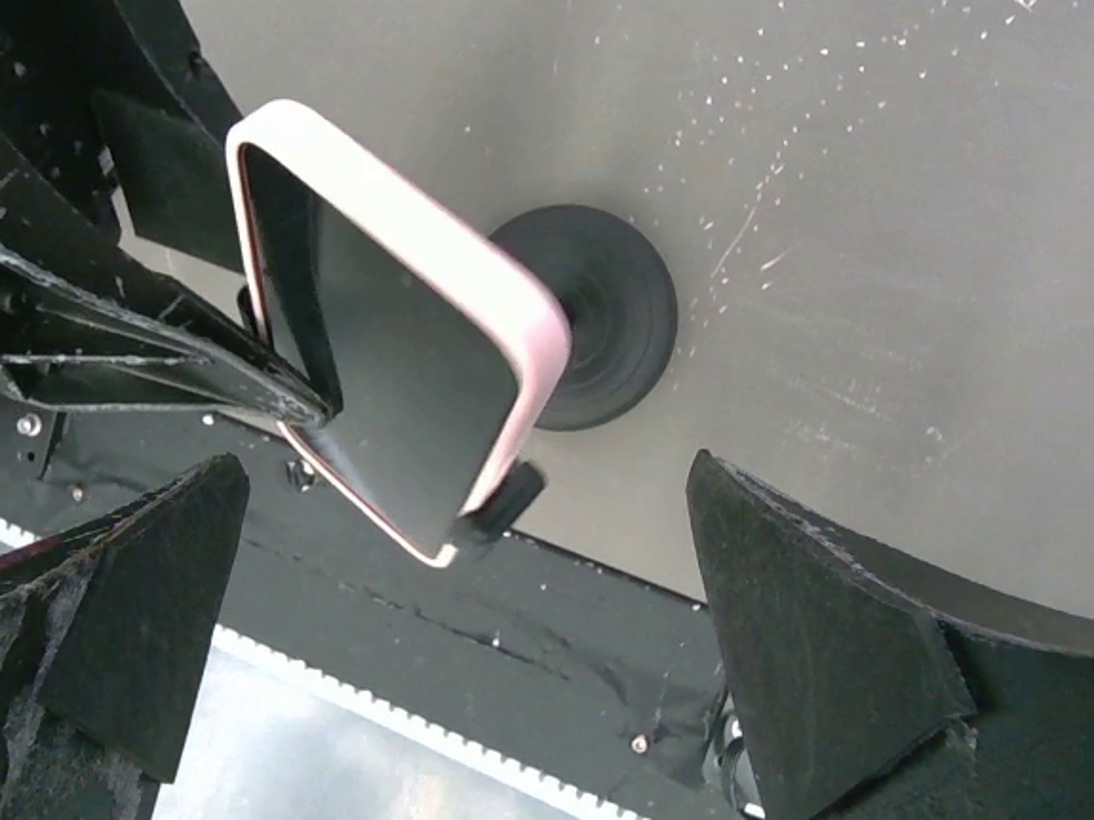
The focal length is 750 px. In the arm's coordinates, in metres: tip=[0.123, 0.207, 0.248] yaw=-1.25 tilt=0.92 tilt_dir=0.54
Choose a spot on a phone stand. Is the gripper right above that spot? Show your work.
Phone stand: at (609, 278)
Going straight down, the gripper lands at: (594, 417)
Offset right in the picture: about 0.008 m
Offset up in the picture: about 0.068 m
Picture right, in the arm's axes = (cos(yaw), sin(yaw)) = (cos(-1.25), sin(-1.25)) = (0.315, -0.949)
Picture up, in the arm's axes = (-sin(yaw), cos(yaw)) = (0.949, 0.315)
Move = offset right * picture right + offset up * picture up = 0.008 * (0.315, -0.949) + 0.068 * (0.949, 0.315) = (0.067, 0.014) m
Target = tip + move = (0.123, 0.207) + (0.067, 0.014) = (0.190, 0.221) m
Distance to move = sqrt(0.067^2 + 0.014^2) = 0.068 m
Lined up (within 0.02 m)? 0.068 >= 0.02, so no
